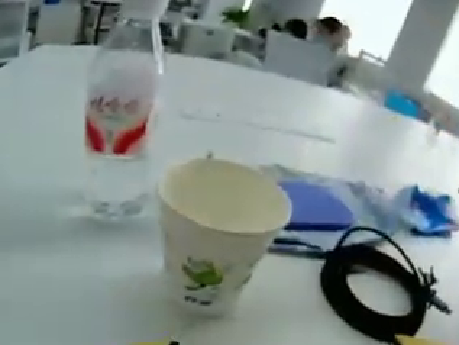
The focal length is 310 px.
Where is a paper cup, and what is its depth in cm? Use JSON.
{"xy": [216, 231], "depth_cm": 13.7}
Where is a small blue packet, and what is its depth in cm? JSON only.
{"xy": [422, 206], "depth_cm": 42.3}
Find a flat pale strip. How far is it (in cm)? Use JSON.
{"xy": [258, 125], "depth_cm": 51.1}
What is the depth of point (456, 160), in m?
0.959
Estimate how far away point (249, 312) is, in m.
0.203
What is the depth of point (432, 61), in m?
2.386
